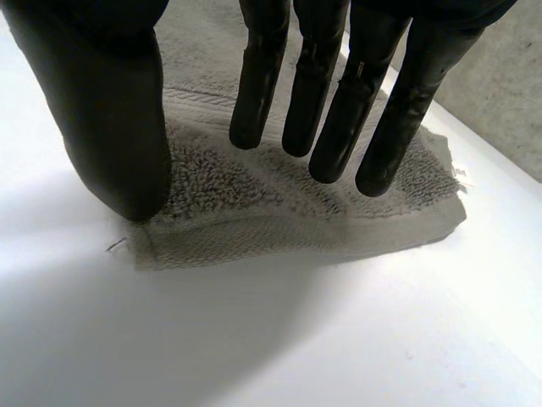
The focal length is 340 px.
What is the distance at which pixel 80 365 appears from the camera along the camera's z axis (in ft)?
0.284

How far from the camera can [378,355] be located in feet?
0.403

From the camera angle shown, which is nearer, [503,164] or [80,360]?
[80,360]

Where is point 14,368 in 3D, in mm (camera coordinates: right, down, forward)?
(-63, 41, 82)

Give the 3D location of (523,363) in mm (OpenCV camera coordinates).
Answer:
(121, 77, 157)

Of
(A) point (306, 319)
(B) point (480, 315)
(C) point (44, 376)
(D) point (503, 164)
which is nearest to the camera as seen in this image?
(C) point (44, 376)

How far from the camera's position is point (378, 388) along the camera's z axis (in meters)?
0.112

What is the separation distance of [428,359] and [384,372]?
0.025m

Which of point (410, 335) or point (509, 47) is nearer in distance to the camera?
point (410, 335)

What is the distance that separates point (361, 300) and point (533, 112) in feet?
2.023

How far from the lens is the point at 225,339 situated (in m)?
0.104

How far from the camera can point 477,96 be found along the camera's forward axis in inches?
24.01

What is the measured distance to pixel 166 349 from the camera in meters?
0.096

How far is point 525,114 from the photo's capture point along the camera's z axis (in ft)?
1.856

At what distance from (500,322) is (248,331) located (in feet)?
0.472

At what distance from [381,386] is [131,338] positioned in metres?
0.084

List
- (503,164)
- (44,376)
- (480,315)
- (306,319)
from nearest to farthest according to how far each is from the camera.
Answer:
(44,376), (306,319), (480,315), (503,164)

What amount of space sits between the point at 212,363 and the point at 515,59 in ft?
2.300

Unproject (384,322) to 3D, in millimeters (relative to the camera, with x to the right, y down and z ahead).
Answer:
(48, 50, 135)

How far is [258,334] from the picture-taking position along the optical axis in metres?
0.110

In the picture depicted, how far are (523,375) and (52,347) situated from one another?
189mm

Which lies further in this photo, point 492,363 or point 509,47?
point 509,47

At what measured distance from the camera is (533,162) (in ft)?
1.861
